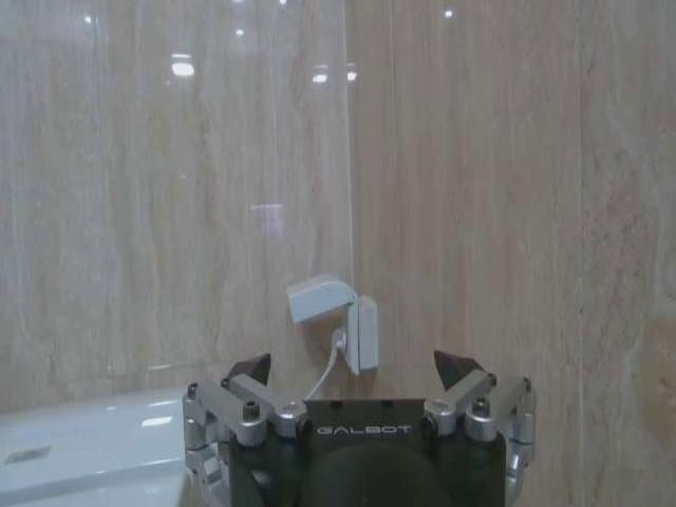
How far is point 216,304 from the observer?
575 millimetres

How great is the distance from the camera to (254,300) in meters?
0.589

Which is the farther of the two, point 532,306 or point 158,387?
point 158,387

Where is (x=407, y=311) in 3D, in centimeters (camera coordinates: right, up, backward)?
(8.3, -4.6, -44.1)

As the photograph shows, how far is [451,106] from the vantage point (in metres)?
0.316

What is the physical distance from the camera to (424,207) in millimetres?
381

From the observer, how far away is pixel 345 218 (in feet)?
2.073

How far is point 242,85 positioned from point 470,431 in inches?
24.02

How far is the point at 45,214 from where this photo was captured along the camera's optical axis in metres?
0.531

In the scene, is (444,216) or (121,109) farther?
(121,109)

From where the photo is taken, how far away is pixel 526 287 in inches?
9.12

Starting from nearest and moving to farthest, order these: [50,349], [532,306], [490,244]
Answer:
[532,306], [490,244], [50,349]

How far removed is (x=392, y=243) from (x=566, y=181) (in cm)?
28.1

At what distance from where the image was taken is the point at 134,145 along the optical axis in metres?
0.565

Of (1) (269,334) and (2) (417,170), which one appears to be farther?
(1) (269,334)

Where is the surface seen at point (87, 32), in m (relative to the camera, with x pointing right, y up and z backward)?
(-0.427, 0.290, -0.561)

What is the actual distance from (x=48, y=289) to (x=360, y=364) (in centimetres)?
50.2

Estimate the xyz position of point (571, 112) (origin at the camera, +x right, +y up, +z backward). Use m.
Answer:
(0.140, 0.069, -0.206)

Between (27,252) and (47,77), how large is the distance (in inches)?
8.44

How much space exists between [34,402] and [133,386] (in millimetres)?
140

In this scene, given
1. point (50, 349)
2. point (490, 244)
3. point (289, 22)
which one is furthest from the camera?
point (289, 22)

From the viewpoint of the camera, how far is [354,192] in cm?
63.6

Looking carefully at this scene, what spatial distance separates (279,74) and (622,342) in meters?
0.593
